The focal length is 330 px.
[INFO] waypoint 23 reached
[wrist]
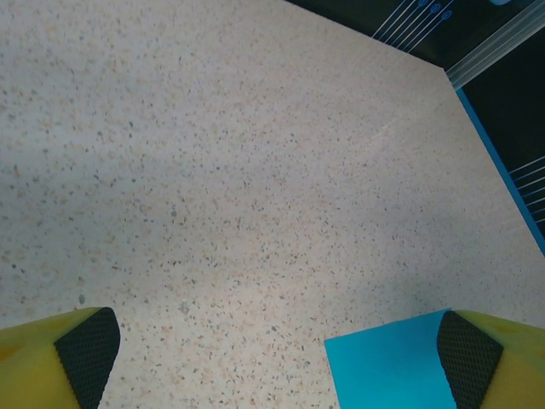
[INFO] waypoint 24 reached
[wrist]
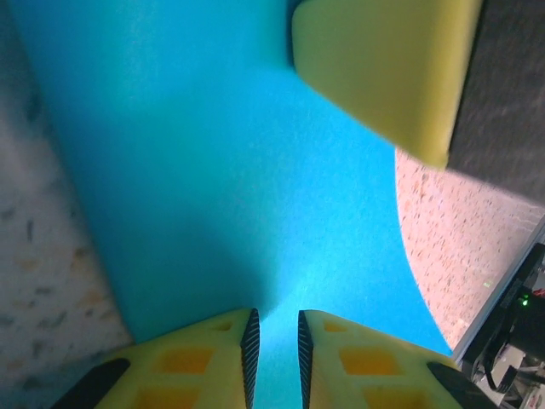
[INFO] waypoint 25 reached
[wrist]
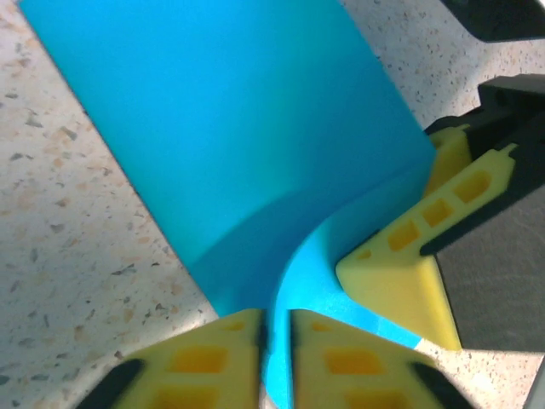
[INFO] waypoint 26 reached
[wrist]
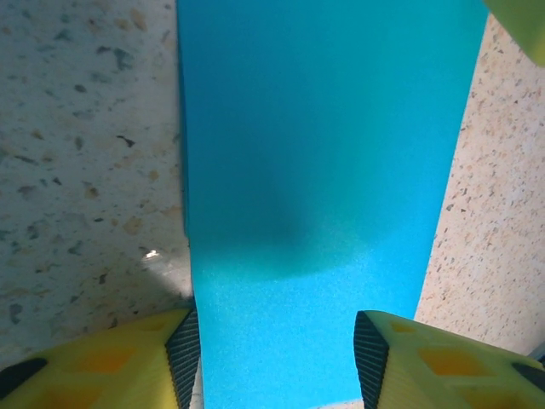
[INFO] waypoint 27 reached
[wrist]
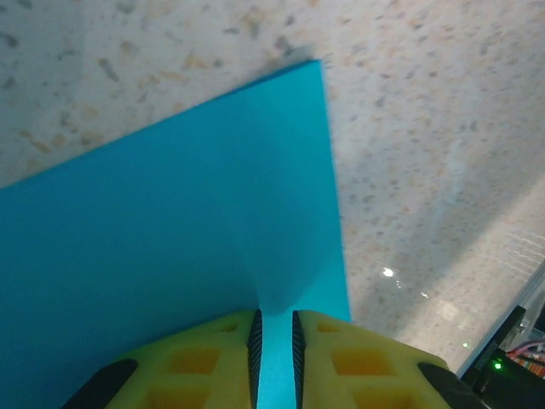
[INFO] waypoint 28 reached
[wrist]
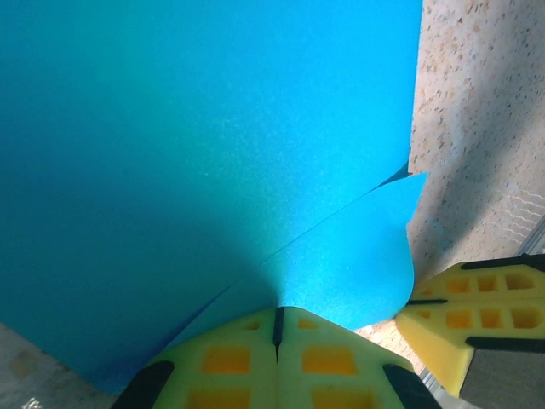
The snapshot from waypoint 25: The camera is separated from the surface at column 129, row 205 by 0.103m.
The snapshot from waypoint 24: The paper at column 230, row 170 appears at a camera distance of 0.071m.
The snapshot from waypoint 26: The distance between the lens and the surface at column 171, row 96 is 0.067m.
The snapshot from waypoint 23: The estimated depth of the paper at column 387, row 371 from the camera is 0.296m.
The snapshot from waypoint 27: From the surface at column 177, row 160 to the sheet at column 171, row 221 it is 0.013m.
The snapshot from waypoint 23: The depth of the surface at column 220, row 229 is 0.272m.
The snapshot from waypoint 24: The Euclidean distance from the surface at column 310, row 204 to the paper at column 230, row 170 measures 0.030m.
